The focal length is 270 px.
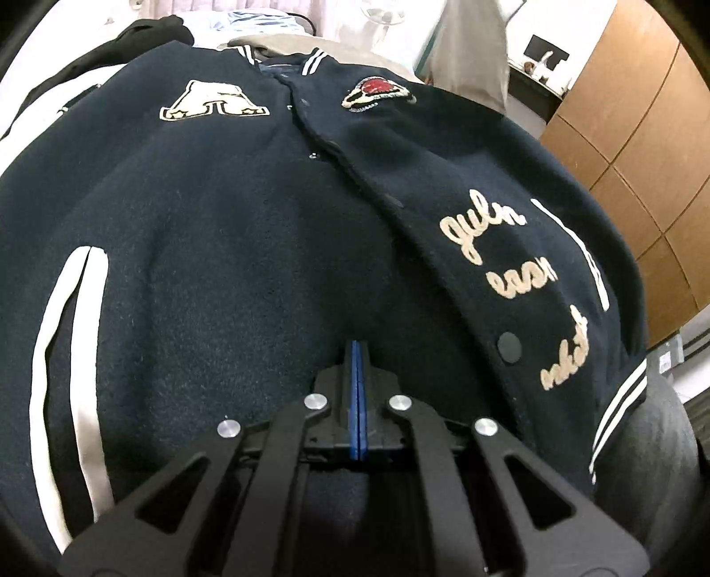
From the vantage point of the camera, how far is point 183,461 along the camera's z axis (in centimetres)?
4.7

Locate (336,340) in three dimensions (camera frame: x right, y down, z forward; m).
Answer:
(-0.007, 0.023, 0.118)

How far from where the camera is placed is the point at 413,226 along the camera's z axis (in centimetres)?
13.6

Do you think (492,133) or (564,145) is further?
(564,145)

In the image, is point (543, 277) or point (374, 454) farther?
point (543, 277)

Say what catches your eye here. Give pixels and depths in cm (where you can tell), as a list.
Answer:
- navy varsity jacket (275, 231)
- bottom snap (509, 349): 9.9 cm

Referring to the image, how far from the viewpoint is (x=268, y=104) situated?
9.40 inches

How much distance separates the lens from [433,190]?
167mm

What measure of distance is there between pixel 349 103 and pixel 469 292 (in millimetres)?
303

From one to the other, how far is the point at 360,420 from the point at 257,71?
1.488ft

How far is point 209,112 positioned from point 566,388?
32.8cm

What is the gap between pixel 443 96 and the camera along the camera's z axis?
0.28 m

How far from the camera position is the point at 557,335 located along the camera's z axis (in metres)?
0.11

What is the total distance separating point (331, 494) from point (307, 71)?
52.5 cm

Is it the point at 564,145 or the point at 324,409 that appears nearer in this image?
the point at 324,409

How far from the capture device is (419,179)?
0.17 m

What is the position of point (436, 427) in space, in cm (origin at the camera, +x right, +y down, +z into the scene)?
(2.2, 3.8, 6.4)

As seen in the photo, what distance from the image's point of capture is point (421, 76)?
1485mm
